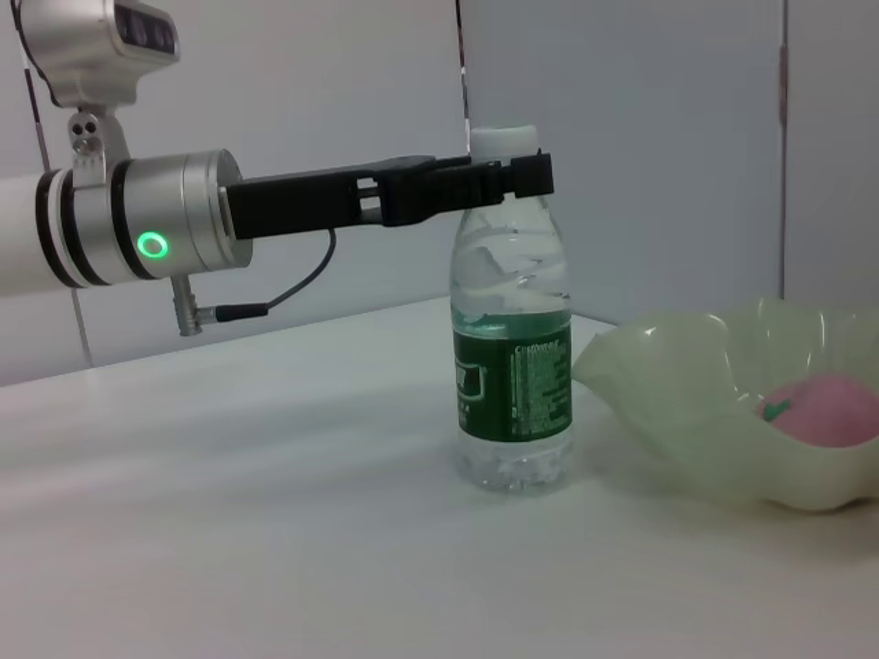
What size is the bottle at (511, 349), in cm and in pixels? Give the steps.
True size ≈ 14.7 cm
Edge pixels: (504, 199), (519, 489)
Size in pixels = sqrt((519 - 504)^2 + (489 - 199)^2) = 290 px
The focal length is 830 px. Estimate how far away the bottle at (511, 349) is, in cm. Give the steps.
Depth = focal length * true size / size in pixels = 830 * 14.7 / 290 = 42.1 cm
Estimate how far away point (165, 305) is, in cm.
78.6
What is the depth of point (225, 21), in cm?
75.6
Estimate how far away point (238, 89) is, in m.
0.774
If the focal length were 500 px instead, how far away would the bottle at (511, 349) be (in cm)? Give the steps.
Depth = focal length * true size / size in pixels = 500 * 14.7 / 290 = 25.3 cm
